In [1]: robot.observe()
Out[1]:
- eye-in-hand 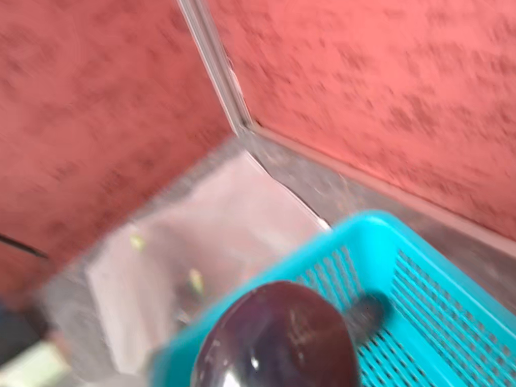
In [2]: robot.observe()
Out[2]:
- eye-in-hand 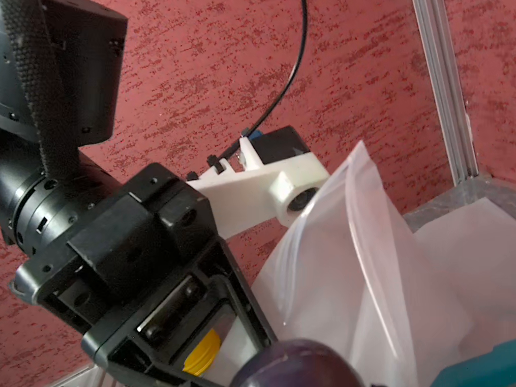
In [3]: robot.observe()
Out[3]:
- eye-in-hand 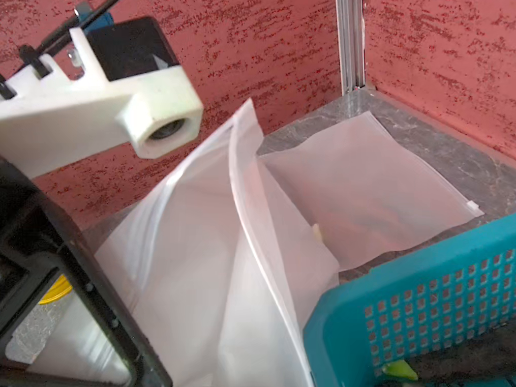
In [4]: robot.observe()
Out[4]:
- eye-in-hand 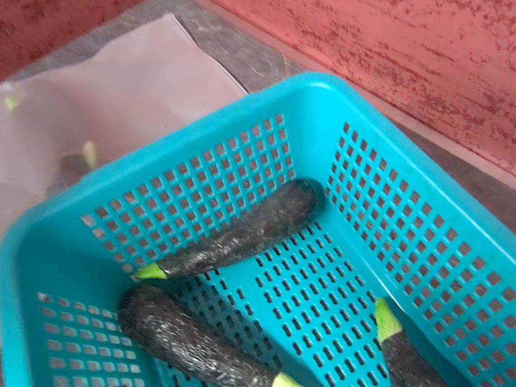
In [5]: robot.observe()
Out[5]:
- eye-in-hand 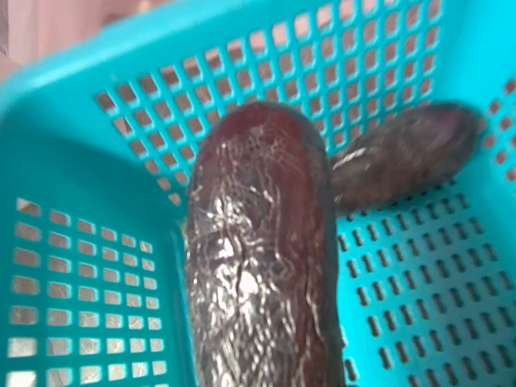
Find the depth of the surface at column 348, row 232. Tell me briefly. About 202 millimeters from the camera.
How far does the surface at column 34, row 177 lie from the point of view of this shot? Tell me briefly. Close to 161 millimeters.
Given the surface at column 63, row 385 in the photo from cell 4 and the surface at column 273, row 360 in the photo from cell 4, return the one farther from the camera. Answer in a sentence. The surface at column 273, row 360 in the photo from cell 4 is further.
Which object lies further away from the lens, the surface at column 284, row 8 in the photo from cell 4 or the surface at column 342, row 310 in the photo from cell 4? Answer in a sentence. The surface at column 284, row 8 in the photo from cell 4 is the farther one.
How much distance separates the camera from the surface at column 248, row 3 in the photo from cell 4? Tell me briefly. Estimated at 531 millimeters.
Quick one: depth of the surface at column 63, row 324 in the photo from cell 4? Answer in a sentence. That's 223 millimeters.
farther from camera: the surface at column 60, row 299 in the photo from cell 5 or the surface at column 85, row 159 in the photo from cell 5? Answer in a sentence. The surface at column 85, row 159 in the photo from cell 5 is the farther one.
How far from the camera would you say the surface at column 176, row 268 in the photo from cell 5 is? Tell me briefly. Roughly 221 millimeters.
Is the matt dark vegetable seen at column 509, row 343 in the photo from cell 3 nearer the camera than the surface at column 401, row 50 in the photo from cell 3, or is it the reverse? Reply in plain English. Looks like the matt dark vegetable seen at column 509, row 343 in the photo from cell 3.
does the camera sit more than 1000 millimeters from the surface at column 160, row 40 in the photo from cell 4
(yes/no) no
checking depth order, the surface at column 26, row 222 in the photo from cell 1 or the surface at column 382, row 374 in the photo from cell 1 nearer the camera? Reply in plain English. Looks like the surface at column 382, row 374 in the photo from cell 1.
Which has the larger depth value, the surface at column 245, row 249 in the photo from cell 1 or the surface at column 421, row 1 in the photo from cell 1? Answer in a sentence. The surface at column 245, row 249 in the photo from cell 1 sits farther back.
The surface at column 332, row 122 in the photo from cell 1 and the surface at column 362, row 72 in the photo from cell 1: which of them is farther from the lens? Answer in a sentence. That's the surface at column 332, row 122 in the photo from cell 1.
